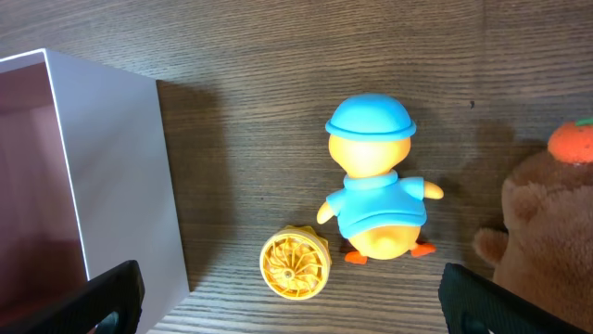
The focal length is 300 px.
### Quick one: lateral offset from the jaws to the blue cap, in cm? Positive means right.
4.4

### distance from fingertips to the brown plush bear, in cm?
13.4

### Camera distance of the yellow wheel, in cm?
21.2

